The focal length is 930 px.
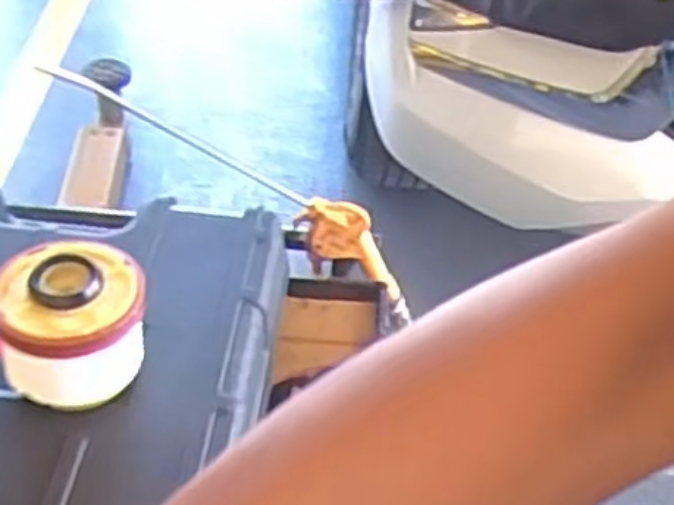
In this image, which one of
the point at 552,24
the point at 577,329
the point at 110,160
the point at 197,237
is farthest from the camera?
the point at 110,160

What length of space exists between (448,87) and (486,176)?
0.579 ft

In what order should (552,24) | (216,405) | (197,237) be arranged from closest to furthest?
1. (216,405)
2. (197,237)
3. (552,24)

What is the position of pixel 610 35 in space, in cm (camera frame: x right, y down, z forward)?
(36.8, -29.2, 124.1)

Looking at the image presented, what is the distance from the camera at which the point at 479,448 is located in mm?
283

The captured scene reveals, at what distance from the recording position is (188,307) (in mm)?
583

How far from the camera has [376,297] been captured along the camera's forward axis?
2.484 feet

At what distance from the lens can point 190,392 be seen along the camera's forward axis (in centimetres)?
53.7

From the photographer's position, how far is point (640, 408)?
0.28 m

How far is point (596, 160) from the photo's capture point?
1624mm

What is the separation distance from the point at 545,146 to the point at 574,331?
54.88 inches

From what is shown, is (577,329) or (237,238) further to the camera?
(237,238)

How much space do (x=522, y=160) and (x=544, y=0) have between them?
1.358 feet

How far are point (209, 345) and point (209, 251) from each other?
0.08 metres

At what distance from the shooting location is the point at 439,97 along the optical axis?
1.53 meters

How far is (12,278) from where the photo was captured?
50.6 cm

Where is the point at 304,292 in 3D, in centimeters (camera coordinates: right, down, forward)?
(-2.7, 3.3, 76.7)

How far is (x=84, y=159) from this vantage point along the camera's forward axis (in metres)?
2.05

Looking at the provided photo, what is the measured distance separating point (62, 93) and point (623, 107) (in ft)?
4.61

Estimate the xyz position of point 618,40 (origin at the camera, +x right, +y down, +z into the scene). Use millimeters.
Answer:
(382, -288, 1246)

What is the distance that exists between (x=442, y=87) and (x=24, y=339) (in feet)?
3.69

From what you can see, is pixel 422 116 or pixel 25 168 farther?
pixel 25 168

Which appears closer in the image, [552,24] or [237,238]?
[237,238]
